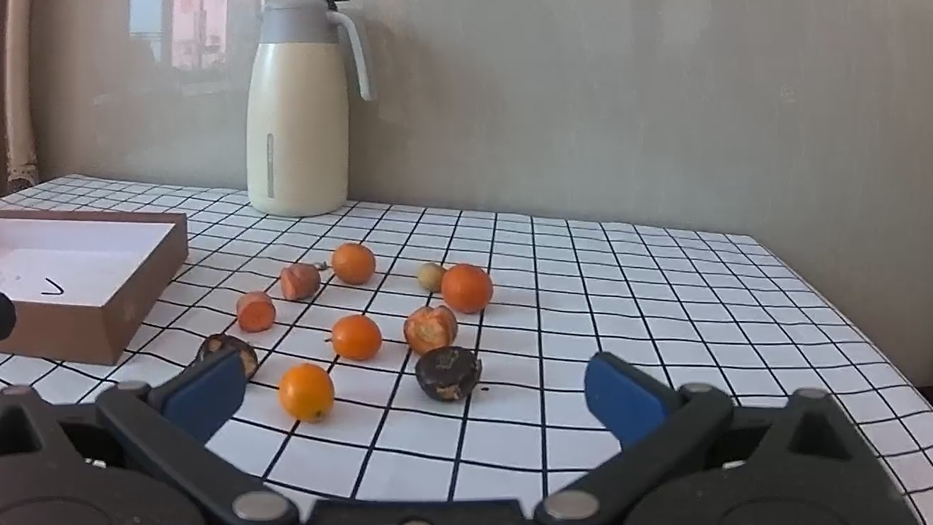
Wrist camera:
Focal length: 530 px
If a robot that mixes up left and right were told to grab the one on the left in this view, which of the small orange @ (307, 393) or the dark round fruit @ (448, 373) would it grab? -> the dark round fruit
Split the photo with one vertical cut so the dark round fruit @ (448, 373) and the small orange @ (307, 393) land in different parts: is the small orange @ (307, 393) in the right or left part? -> left
